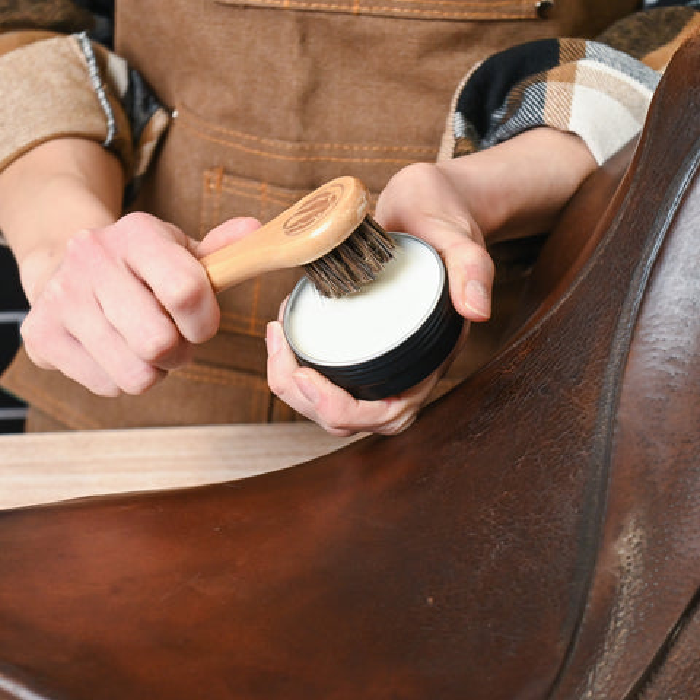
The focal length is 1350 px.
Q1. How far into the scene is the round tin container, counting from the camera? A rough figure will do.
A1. Approximately 26 inches

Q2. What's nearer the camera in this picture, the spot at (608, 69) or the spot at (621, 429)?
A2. The spot at (621, 429)

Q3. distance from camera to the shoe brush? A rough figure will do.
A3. Approximately 26 inches

